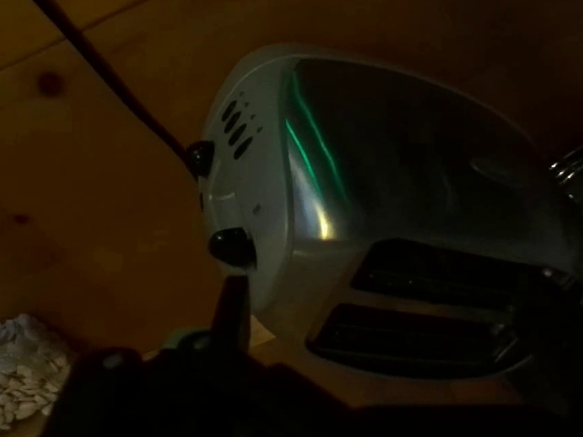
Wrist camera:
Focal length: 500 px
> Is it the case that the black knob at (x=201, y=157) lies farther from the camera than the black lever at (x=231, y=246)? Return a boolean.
true
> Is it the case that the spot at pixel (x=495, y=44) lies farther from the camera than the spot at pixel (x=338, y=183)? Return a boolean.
true
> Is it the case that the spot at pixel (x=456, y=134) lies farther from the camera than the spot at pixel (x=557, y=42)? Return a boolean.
false
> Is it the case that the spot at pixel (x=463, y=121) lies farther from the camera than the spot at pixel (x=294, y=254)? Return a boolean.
true
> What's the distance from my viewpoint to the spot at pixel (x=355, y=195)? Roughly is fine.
about 25 cm
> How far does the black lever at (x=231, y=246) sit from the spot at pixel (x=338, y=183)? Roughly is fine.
about 7 cm
